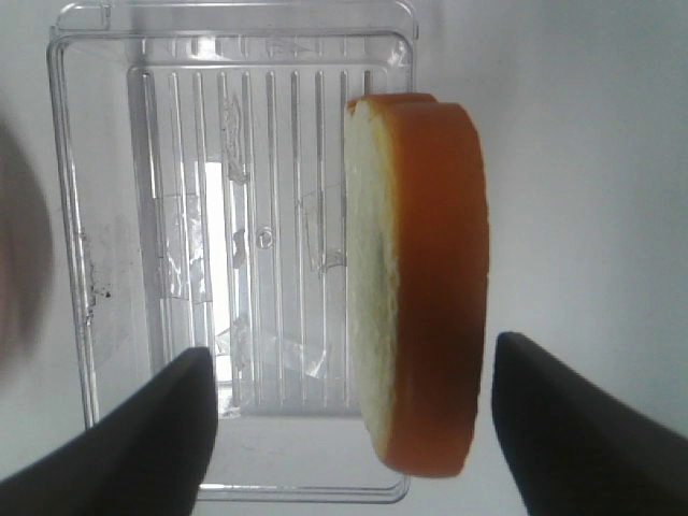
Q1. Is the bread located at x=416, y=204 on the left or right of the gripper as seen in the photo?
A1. Right

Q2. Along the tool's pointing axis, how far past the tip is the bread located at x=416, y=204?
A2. 0.7 cm

